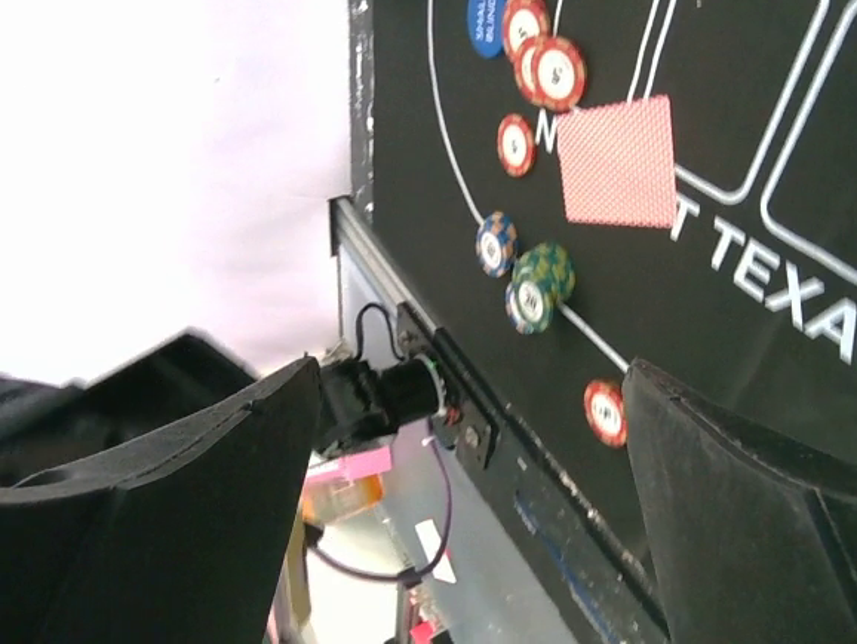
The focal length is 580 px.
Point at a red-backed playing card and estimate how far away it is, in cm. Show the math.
Location: (614, 147)
Opposite edges: (612, 105), (620, 224)
Span in the image = sqrt((620 - 612)**2 + (224 - 105)**2) = 119 px
Real span ~ 6.4 cm
Depth = focal length * real span / span in the image = 580 * 6.4 / 119 = 31.2 cm
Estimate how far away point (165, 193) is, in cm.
65.7
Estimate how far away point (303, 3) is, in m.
0.606
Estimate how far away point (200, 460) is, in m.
0.084
